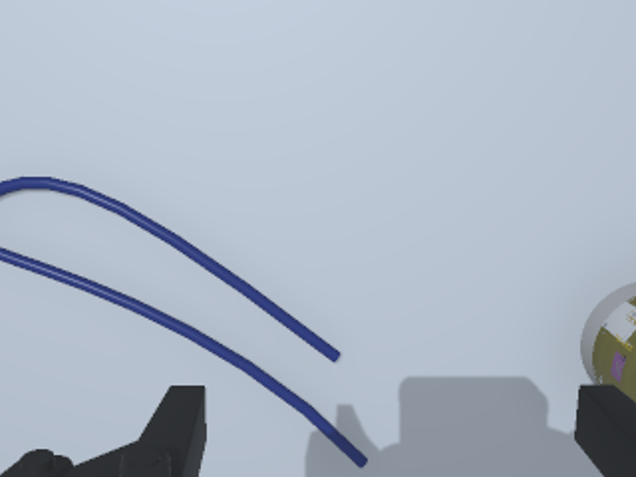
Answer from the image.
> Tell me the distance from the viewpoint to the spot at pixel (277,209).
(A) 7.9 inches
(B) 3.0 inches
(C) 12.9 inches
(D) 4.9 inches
C
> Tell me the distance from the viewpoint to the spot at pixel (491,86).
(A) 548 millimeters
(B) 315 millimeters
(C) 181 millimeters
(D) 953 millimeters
B
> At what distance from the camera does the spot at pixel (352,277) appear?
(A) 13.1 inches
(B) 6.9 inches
A
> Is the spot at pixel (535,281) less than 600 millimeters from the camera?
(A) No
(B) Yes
B
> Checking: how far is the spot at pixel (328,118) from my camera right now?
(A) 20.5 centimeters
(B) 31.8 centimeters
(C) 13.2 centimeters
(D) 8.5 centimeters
B
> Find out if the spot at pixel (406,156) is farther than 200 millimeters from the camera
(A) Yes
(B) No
A
